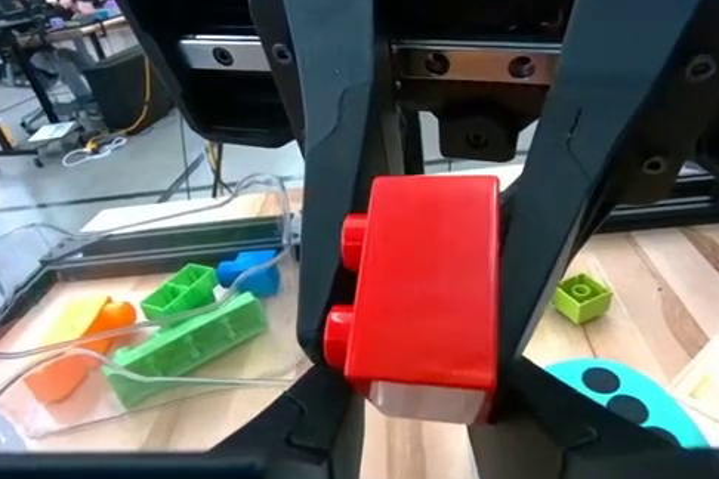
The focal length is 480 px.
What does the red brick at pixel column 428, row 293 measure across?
Just about 20 mm.
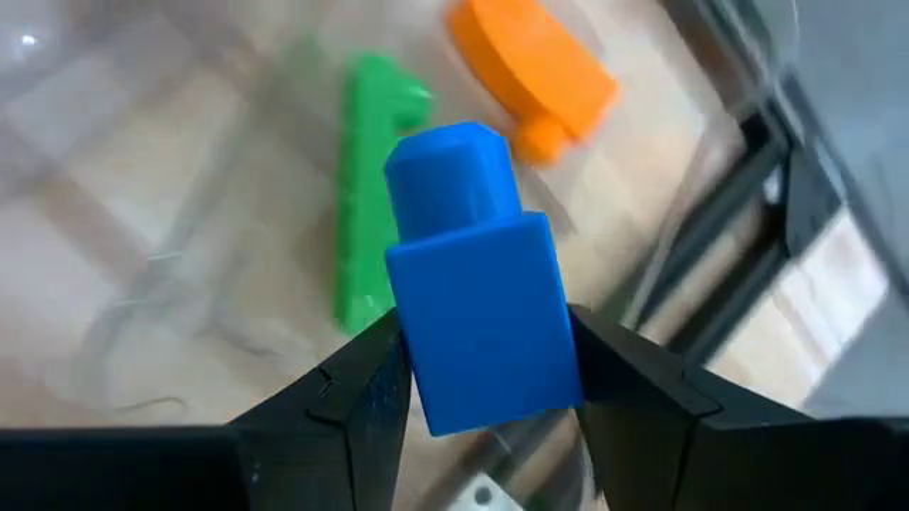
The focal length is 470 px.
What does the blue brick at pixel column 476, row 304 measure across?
Just about 31 mm.
